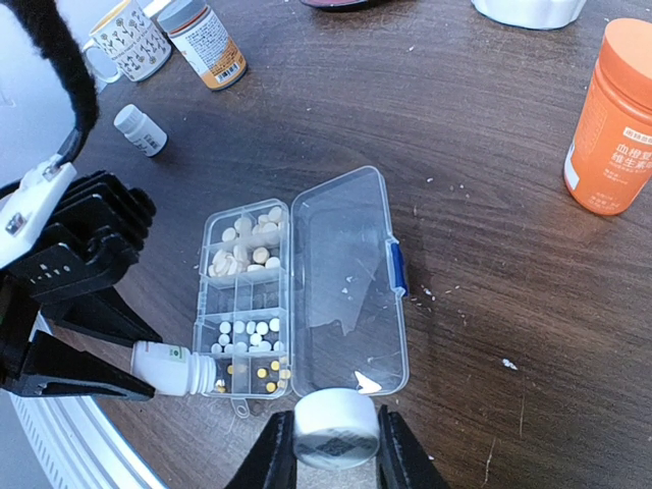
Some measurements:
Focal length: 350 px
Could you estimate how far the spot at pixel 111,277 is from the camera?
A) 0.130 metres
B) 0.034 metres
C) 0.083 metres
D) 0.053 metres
C
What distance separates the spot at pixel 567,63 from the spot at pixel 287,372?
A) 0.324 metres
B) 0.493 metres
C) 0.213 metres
A
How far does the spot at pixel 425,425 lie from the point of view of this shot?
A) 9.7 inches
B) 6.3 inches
B
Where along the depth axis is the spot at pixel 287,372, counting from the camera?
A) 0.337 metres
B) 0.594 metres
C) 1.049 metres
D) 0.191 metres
D
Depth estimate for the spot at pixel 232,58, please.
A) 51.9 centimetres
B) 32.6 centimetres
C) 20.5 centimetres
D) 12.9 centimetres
B
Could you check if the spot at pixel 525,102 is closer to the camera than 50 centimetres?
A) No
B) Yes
B
